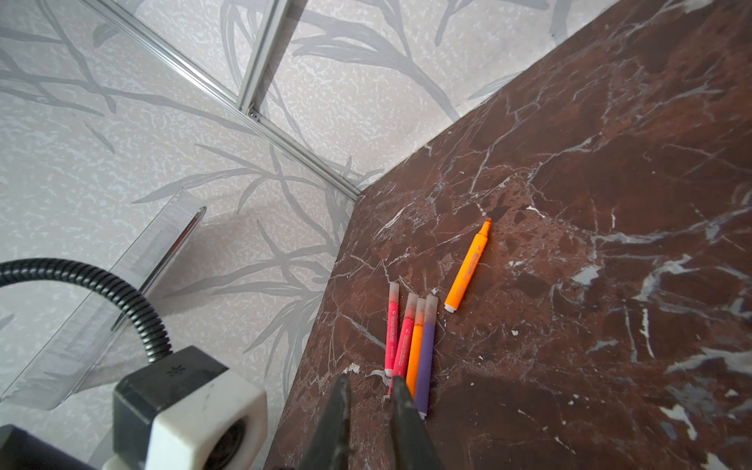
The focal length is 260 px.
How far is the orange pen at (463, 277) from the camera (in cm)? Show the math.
Real size: about 12.4 cm
Opposite edges: (448, 311), (490, 219)
Size in the image = sqrt((490 - 448)^2 + (311 - 219)^2) = 101 px
Distance from the camera = focal length * real size / size in the image = 260 * 12.4 / 101 = 31.9 cm
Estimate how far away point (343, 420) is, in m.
0.071
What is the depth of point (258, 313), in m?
0.637
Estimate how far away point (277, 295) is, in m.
0.672
